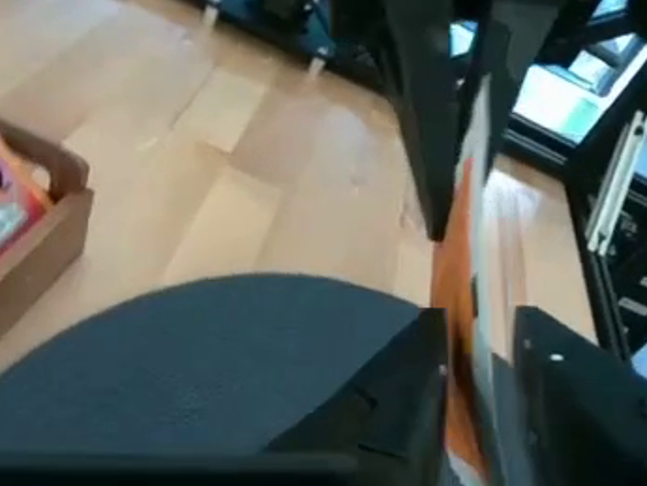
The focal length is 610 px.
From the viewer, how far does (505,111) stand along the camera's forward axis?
145 mm

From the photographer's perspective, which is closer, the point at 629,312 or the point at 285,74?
the point at 285,74

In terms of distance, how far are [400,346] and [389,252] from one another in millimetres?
380

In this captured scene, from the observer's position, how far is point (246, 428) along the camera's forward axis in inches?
12.65

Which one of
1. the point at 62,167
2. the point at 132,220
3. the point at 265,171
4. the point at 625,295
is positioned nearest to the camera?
the point at 62,167

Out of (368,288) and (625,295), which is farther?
(625,295)

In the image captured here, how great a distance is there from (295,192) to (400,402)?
41.0cm

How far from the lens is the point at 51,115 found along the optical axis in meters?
0.437

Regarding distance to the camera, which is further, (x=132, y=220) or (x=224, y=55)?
(x=224, y=55)

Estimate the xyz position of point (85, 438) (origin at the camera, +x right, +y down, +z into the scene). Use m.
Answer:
(-0.105, 0.088, 0.294)

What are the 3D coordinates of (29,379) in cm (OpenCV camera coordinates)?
(-13.3, 6.3, 30.4)

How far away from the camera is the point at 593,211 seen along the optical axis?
1.970 feet

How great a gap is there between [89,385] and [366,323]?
0.164 meters

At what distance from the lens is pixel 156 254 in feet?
1.266

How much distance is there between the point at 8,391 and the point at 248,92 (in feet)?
1.060

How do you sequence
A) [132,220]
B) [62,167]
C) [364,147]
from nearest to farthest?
1. [62,167]
2. [132,220]
3. [364,147]

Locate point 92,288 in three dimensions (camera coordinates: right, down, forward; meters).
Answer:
(-0.123, 0.024, 0.355)

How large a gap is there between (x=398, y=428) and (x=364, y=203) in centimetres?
43.6

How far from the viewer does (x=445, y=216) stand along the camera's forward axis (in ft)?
0.480

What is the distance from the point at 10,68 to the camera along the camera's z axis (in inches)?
17.87

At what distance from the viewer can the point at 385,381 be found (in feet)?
0.246

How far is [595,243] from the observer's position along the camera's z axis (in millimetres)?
580

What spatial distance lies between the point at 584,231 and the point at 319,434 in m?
0.596
